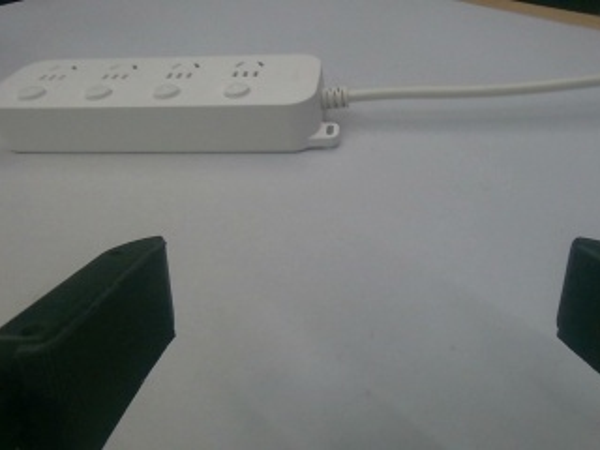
> Could you figure out which of the power strip at (154, 89) and the point at (499, 70) is farther away? Don't guess: give "can't see it" if it isn't shown.
the point at (499, 70)
> depth from camera for the point at (209, 327)
In centimetres, please.
around 16.2 cm
> What's the camera-distance offset of the point at (582, 66) beyond the point at (175, 278) (centimetres)?
around 11.7 cm
